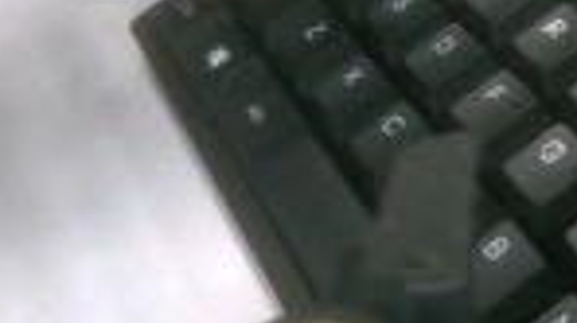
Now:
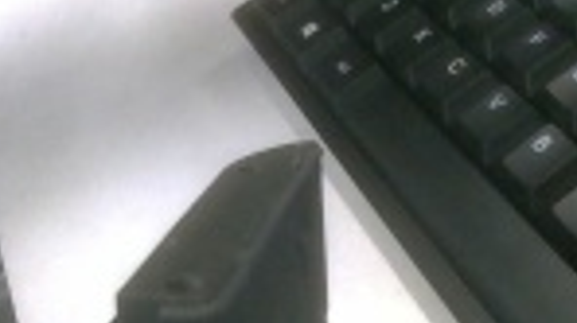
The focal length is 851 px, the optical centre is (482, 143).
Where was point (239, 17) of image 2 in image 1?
[139, 30]
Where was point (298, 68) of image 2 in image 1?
[204, 106]
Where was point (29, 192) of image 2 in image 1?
out of view
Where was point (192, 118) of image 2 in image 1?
[84, 154]
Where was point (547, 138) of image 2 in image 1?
[503, 241]
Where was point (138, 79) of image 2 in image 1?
[23, 96]
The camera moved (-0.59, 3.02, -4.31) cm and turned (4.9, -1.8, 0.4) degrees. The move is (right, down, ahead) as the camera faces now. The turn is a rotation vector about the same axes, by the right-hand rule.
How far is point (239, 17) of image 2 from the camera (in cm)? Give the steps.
Match in image 1: (139, 30)
Lens distortion: small
Corrected for the turn = (139, 30) rotated by (-4.9, 1.8, -0.4) degrees = (172, 107)
Shift in y = 107 − 17 = 90 px
Pixels from centre = 107 − 143 = -36 px
Depth = (focal length × move down − pixels from centre × move ahead) ÷ shift = (851 × 3.02 − (-36) × (-4.31)) ÷ 90 = (2570.02 − 155.16) ÷ 90 = 2414.86 ÷ 90 = 26.8 cm
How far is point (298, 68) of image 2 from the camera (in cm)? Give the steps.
Match in image 1: (204, 106)
Lens distortion: small
Corrected for the turn = (204, 106) rotated by (-4.9, 1.8, -0.4) degrees = (233, 181)
Shift in y = 181 − 68 = 113 px
Pixels from centre = 181 − 143 = 38 px
Depth = (focal length × move down − pixels from centre × move ahead) ÷ shift = (851 × 3.02 − 38 × (-4.31)) ÷ 113 = (2570.02 − (-163.78)) ÷ 113 = 2733.8 ÷ 113 = 24.2 cm
